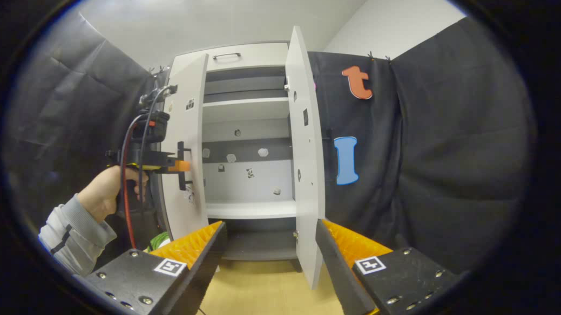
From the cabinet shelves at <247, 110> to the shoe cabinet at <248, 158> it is 0.252 metres.
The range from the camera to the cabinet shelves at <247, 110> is 0.608 metres.
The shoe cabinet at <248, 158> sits 0.760 metres from the camera.
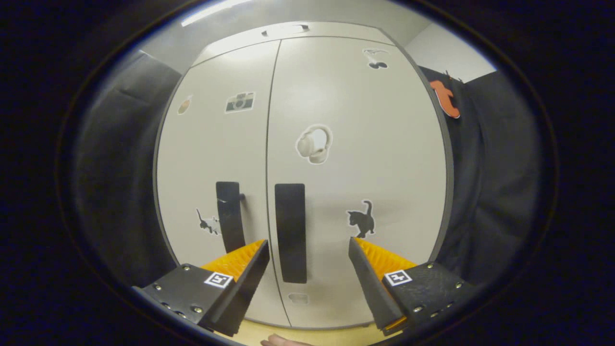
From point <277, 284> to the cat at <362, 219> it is 0.177 metres.
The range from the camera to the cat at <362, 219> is 0.176 metres.
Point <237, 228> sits 0.152 metres from the camera.
